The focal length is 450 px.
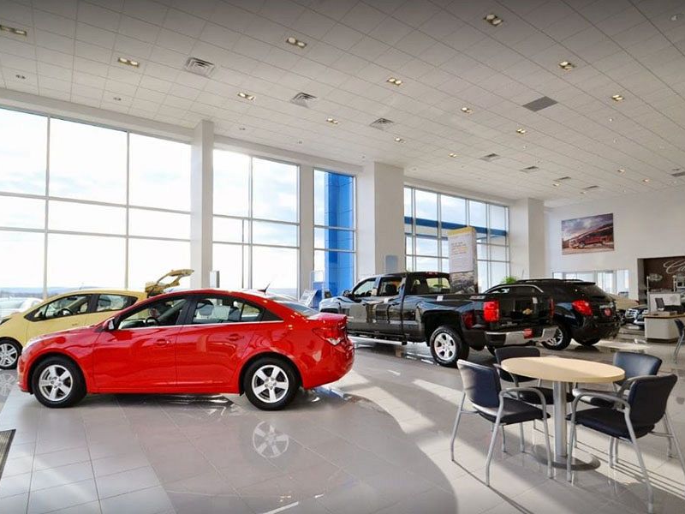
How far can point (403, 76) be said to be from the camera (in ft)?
30.0

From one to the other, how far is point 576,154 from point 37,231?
1549 centimetres

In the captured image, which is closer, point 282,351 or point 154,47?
point 282,351

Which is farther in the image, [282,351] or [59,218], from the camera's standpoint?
[59,218]

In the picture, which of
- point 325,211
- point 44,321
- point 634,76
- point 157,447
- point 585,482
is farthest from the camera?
point 325,211

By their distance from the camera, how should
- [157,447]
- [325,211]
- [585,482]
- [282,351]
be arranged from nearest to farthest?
[585,482] → [157,447] → [282,351] → [325,211]

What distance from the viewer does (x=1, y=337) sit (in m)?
7.01

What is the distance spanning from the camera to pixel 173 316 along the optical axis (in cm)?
475

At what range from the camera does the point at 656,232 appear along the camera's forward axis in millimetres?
20607

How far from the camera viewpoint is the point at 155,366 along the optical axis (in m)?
4.57

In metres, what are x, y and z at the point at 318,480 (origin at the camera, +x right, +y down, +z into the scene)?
(-0.16, 1.52, 3.05)

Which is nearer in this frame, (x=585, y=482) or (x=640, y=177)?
(x=585, y=482)

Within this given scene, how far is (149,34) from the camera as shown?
7.37 metres

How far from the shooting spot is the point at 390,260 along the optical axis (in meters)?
15.7

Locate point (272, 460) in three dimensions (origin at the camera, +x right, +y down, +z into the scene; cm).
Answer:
(-53, 154, 337)

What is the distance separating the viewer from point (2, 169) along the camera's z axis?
9.84 m

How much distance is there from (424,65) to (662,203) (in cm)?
1727

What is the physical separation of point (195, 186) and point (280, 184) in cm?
357

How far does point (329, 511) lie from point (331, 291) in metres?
13.3

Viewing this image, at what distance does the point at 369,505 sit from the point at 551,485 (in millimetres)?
1230

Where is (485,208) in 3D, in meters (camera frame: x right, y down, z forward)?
(6.98, -2.36, 22.12)

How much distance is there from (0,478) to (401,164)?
14.5m

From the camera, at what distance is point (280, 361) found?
15.2 feet
